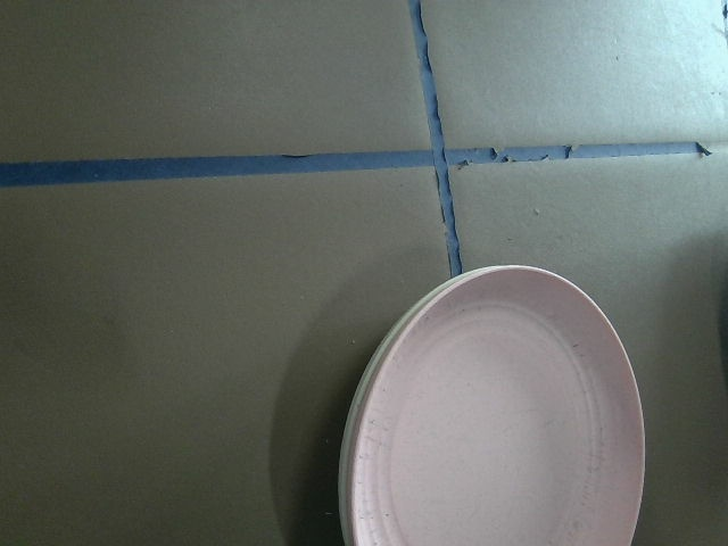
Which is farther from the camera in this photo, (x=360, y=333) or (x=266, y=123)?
(x=360, y=333)

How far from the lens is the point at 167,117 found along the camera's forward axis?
0.255 metres

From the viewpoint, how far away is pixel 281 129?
0.930 ft

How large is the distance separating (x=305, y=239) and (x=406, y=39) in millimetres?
147

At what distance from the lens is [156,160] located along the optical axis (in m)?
0.251

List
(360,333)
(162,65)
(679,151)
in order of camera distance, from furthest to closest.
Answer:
1. (679,151)
2. (360,333)
3. (162,65)

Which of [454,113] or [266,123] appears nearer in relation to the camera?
[266,123]

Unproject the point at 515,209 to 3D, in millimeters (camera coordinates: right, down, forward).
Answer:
(105, -46, 368)

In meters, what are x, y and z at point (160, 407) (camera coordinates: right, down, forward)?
(-0.094, 0.061, 0.245)

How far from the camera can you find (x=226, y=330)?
26.2cm

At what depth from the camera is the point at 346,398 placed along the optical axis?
0.293 meters

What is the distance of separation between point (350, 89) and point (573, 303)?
0.632 ft

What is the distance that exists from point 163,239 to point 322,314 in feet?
0.297

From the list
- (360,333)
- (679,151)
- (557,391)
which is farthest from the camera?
(679,151)

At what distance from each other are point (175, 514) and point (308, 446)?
7.1 cm

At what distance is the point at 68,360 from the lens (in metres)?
0.228

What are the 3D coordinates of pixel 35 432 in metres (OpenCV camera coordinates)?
(-0.137, 0.065, 0.220)

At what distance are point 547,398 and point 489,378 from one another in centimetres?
5.0

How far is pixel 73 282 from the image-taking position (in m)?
0.230

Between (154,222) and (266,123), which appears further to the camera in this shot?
(266,123)

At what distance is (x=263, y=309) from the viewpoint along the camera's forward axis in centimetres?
27.3

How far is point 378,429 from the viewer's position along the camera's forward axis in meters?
0.287

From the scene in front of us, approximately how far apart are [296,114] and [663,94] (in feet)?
1.185
